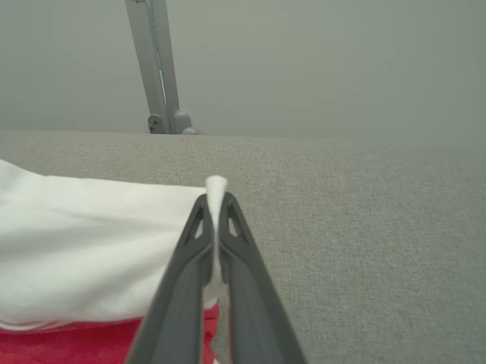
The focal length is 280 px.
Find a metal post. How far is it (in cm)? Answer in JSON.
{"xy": [151, 54], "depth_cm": 54.9}
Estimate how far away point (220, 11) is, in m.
0.481
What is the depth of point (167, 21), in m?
0.507
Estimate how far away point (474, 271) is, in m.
0.192
